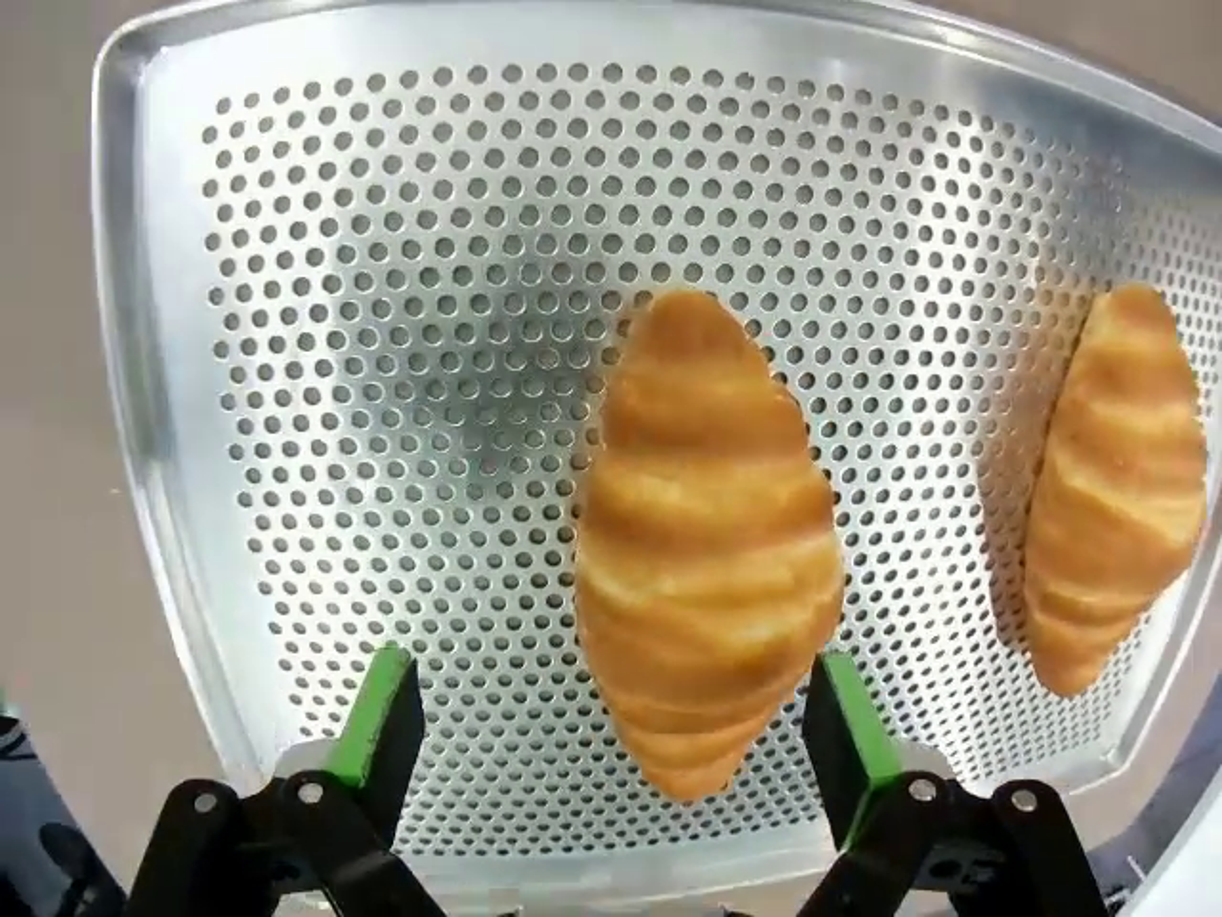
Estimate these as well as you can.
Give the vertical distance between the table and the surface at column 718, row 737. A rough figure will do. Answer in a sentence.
It's 42 millimeters up.

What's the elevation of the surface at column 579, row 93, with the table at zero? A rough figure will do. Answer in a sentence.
It's 0 millimeters up.

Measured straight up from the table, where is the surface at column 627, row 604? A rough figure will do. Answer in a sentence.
It's 41 millimeters up.

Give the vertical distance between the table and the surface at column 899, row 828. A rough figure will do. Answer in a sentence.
Its height is 118 millimeters.

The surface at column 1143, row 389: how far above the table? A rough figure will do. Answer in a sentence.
It's 35 millimeters up.

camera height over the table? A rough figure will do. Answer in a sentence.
It's 169 millimeters up.

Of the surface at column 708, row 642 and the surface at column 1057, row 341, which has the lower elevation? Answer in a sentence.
It's the surface at column 1057, row 341.

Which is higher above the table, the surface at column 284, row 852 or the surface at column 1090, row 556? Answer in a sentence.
The surface at column 284, row 852 is higher.

